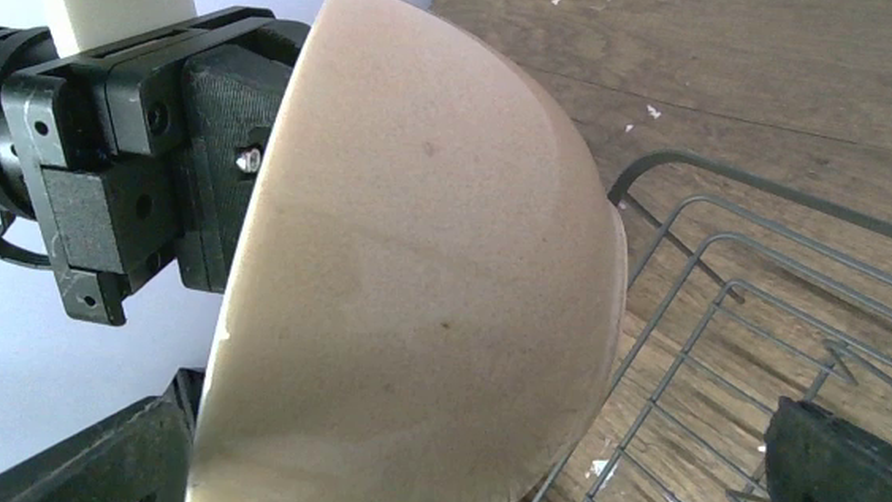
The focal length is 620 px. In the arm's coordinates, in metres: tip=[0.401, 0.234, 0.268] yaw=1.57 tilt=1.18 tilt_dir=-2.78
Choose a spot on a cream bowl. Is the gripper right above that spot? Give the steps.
Cream bowl: pixel (425, 308)
Spot straight below the gripper: (479, 435)
Gap right in the image ~ 0.008 m (measured in the arm's xy plane; from this camera angle, the point appears left of the landing spot)
Gap up in the image ~ 0.012 m
Image right, in the arm's axes = (cos(yaw), sin(yaw)) = (cos(1.57), sin(1.57)) = (0.001, 1.000)
Image up, in the arm's axes = (-sin(yaw), cos(yaw)) = (-1.000, 0.001)
Move = gap right * image right + gap up * image up = 0.008 * (0.001, 1.000) + 0.012 * (-1.000, 0.001) = (-0.012, 0.008) m
Goal = tip + move = (0.401, 0.234) + (-0.012, 0.008) = (0.389, 0.242) m
Length of the move = sqrt((-0.012)**2 + 0.008**2) = 0.014 m
Lined up (within 0.02 m)? 0.014 < 0.02, so yes
